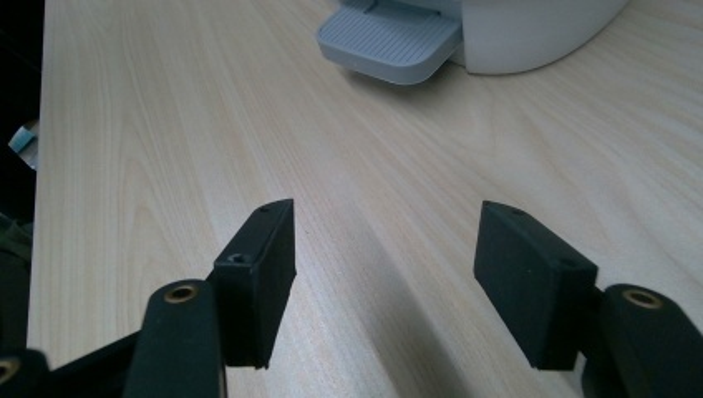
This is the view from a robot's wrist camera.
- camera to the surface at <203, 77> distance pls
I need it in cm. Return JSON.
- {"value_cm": 24.4}
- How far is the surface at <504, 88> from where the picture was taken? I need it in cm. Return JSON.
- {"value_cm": 17.2}
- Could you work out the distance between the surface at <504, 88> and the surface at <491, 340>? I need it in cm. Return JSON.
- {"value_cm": 11.6}
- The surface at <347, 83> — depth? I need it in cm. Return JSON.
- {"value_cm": 20.3}
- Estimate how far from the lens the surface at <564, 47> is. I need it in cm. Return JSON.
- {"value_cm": 16.3}
